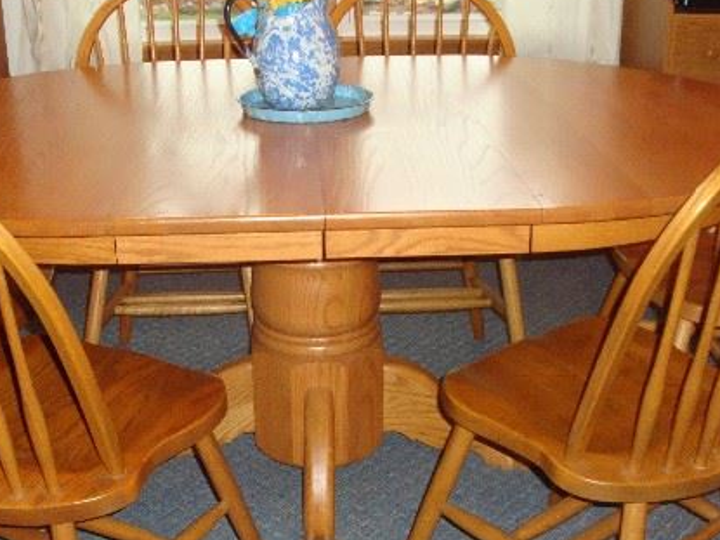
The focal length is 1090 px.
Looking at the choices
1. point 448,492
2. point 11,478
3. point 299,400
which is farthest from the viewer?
point 299,400

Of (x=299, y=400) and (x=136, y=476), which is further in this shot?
(x=299, y=400)

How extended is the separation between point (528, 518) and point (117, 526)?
749mm

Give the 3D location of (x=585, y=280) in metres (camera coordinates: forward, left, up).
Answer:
(3.08, -0.63, -0.03)

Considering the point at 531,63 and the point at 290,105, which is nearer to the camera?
the point at 290,105

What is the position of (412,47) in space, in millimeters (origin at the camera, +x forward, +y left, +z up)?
(2489, -116, 498)

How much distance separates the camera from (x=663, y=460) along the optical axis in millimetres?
1351

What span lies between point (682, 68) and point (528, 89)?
1.14m

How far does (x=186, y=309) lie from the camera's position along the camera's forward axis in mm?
2332

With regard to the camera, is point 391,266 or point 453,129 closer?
point 453,129

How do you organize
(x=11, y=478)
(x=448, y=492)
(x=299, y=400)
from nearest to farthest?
(x=11, y=478) → (x=448, y=492) → (x=299, y=400)

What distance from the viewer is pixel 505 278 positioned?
228cm

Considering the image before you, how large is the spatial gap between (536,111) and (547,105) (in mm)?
60

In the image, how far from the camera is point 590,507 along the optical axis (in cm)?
190

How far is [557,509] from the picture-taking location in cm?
168

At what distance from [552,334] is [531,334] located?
1016mm

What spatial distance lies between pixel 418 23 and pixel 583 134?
73.6 inches

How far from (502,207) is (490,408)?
12.4 inches

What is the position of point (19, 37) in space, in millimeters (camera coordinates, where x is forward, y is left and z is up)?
(3191, 999, 682)

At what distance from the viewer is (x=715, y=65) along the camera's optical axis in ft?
9.64

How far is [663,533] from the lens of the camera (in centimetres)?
190

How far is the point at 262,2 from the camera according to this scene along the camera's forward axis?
1653mm

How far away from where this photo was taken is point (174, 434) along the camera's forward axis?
140 centimetres
